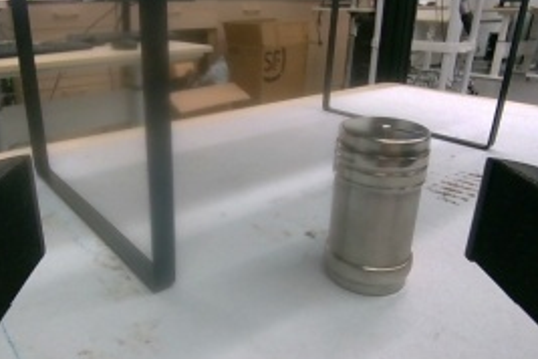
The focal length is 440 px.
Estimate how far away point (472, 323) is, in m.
0.194
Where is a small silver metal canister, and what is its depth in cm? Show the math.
Location: (383, 144)
Endpoints: (333, 199), (416, 211)
Apparent span = √((416 - 333)² + (211 - 199)²) = 84 px
Actual span ≈ 3.8 cm
Distance = focal length × actual span / apparent span = 440 × 3.8 / 84 = 19.9 cm
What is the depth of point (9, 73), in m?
1.178
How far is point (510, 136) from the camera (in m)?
0.460
